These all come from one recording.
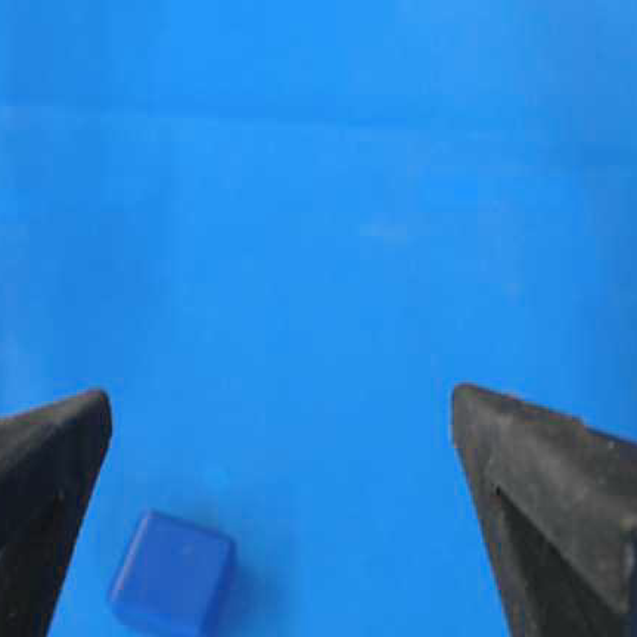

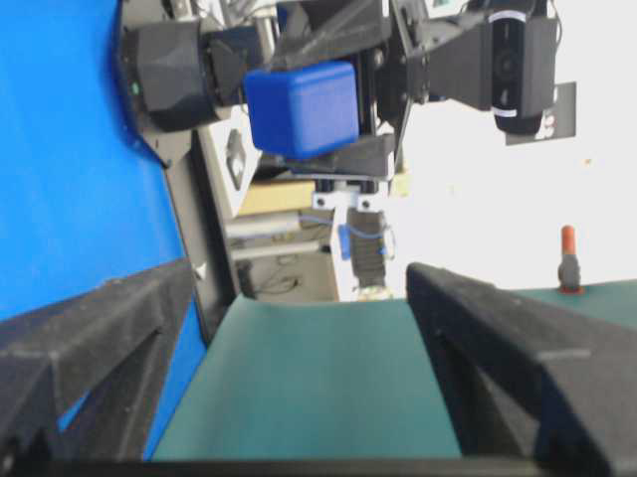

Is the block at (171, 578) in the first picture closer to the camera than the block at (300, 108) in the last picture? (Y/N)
N
